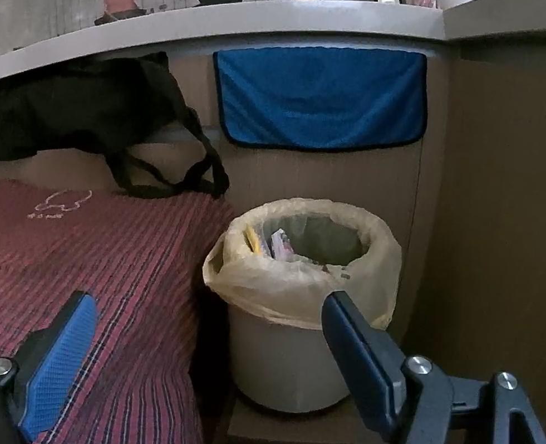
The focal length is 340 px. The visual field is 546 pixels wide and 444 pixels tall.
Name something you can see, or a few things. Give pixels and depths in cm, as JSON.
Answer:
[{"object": "pale yellow bag", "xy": [384, 271], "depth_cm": 40.7}, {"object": "trash bin", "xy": [289, 360], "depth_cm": 43.3}]

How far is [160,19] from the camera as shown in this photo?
1.585 feet

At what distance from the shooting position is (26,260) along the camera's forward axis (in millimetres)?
393

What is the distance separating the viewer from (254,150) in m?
0.595

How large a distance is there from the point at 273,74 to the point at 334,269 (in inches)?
13.19

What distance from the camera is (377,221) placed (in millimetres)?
491

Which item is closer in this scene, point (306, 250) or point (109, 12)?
point (306, 250)

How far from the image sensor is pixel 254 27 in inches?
19.03

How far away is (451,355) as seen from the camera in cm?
49.5

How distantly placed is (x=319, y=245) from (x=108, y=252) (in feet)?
1.091

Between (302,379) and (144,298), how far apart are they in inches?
9.87

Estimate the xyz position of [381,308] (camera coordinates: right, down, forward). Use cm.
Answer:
(13.9, 10.7, 40.7)

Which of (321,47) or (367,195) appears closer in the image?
(321,47)

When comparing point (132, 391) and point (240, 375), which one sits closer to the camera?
point (132, 391)

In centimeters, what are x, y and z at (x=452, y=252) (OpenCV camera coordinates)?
(31.9, 5.5, 54.5)

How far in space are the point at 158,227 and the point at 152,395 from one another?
0.861 ft

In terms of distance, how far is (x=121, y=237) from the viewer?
18.54 inches

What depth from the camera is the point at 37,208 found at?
0.569 meters
